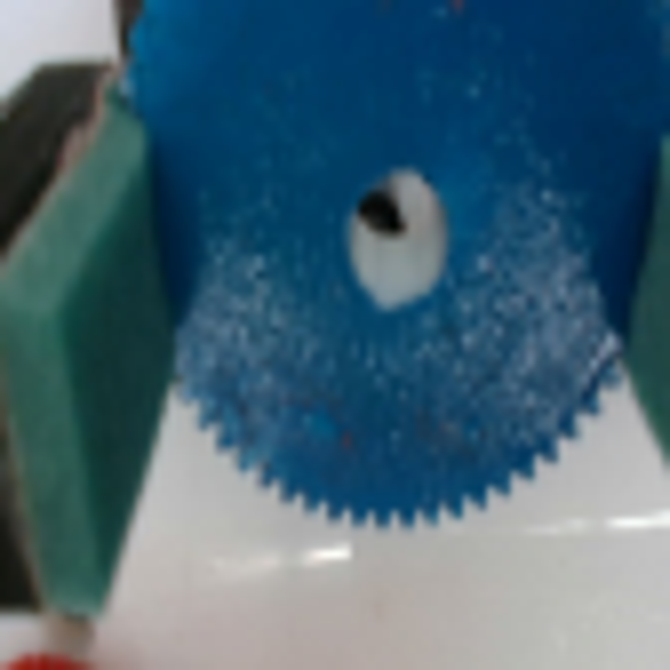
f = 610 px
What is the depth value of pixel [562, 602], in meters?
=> I'd say 0.293 meters.
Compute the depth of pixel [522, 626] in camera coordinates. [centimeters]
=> Estimated at 29.2 centimeters.
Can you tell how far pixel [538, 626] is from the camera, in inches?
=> I'd say 11.5 inches.
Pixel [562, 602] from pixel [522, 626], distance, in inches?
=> Looks like 1.0 inches.
